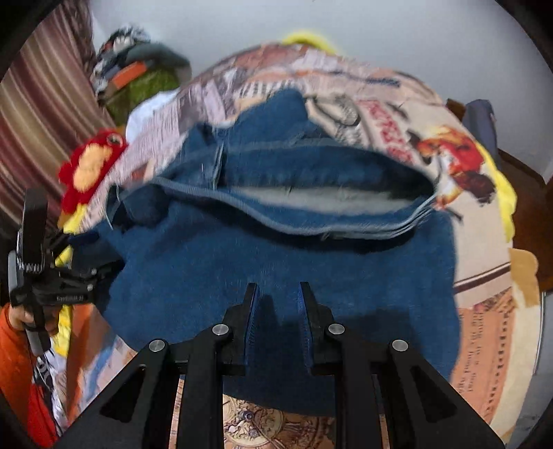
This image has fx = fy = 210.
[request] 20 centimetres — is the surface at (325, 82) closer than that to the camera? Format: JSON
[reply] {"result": false}
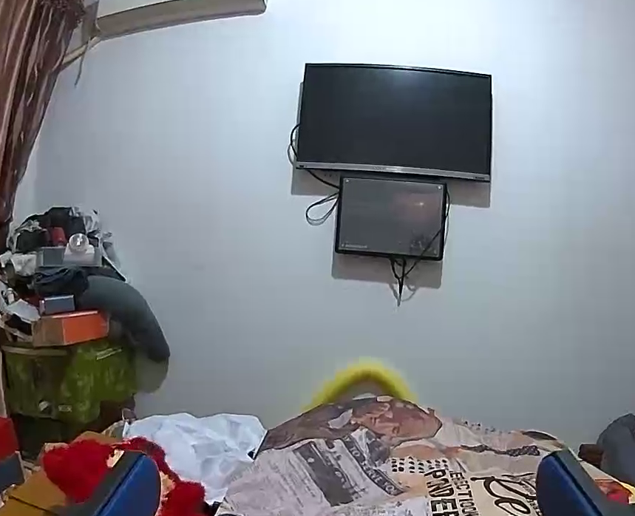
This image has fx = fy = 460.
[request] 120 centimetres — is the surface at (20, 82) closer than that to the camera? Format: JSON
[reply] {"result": false}
